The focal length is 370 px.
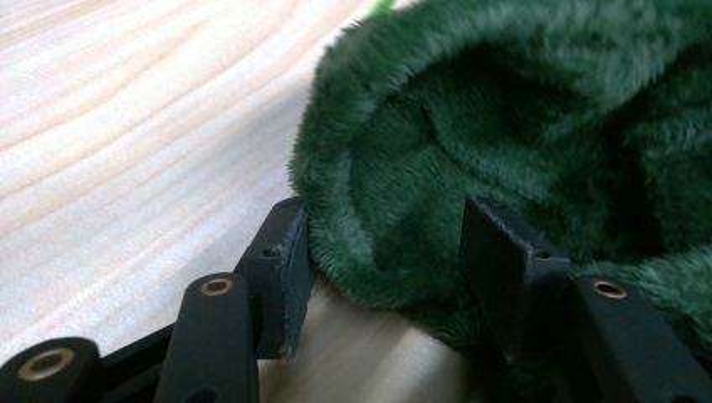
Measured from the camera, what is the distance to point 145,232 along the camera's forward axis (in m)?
0.105

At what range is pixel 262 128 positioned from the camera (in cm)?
12.6

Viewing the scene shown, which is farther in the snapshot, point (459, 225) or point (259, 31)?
point (259, 31)

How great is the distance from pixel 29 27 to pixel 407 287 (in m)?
0.152

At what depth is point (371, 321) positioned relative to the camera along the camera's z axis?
0.107 meters

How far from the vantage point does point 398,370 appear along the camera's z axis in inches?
4.09

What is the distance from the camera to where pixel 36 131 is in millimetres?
110

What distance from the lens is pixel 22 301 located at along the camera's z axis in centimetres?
9.3

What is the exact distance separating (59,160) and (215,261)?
5.7 cm

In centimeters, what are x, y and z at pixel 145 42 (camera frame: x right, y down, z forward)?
(-7.6, -5.7, 13.1)

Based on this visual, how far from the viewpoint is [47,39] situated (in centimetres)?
12.4

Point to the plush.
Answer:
(523,109)

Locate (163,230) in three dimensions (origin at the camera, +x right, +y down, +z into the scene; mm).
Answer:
(-56, 9, 106)

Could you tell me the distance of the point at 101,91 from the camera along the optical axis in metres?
0.120

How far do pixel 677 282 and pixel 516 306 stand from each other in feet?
0.100

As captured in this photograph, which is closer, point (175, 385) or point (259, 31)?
point (175, 385)

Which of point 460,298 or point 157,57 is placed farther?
point 157,57

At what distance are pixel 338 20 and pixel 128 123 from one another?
9.1cm
